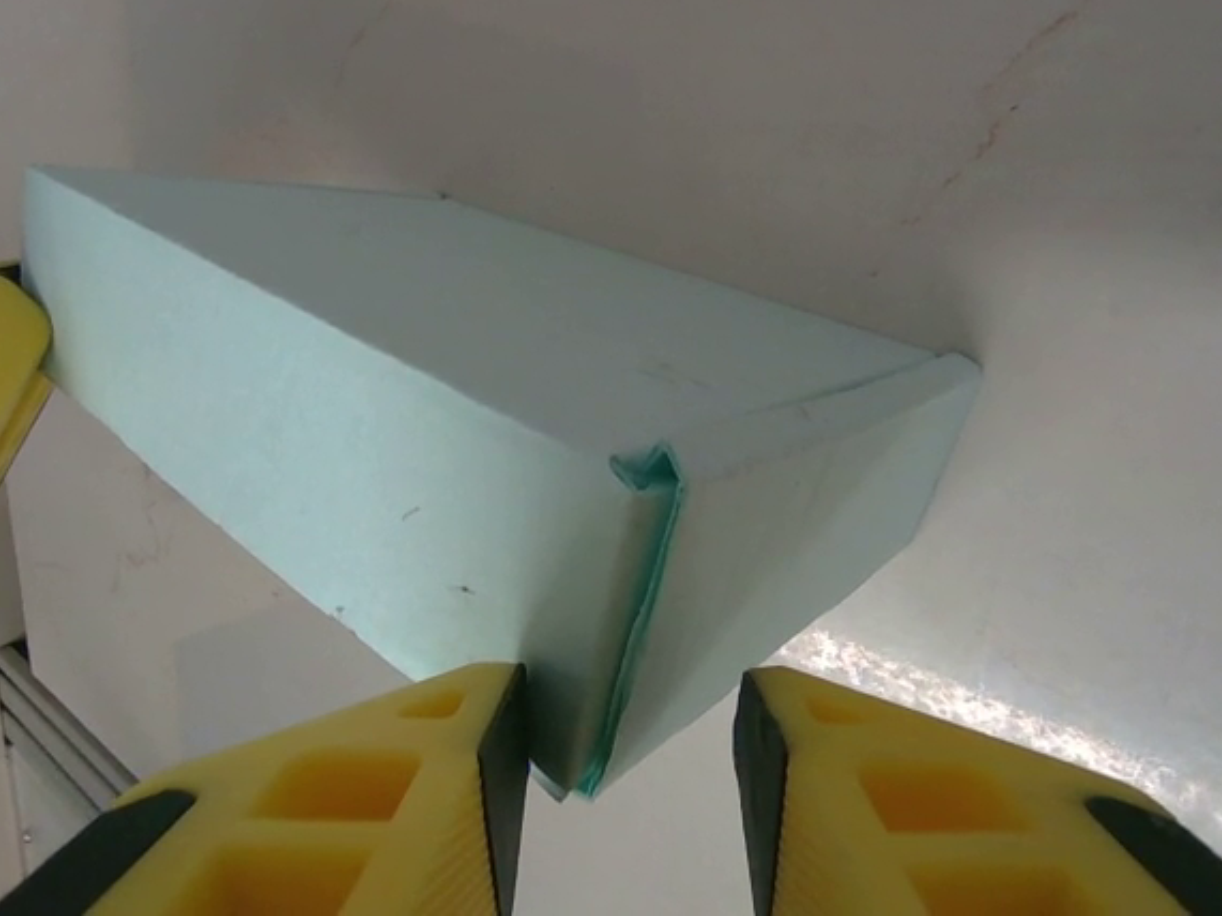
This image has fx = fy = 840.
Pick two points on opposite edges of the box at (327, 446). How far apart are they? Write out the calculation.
Real size ≈ 15.3 cm
Endpoints: (49, 363), (843, 600)
Size in the image = √((843 - 49)² + (600 - 363)²) = 829 px
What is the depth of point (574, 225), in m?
0.21
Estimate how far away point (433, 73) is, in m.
0.23
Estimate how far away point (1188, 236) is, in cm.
13.2
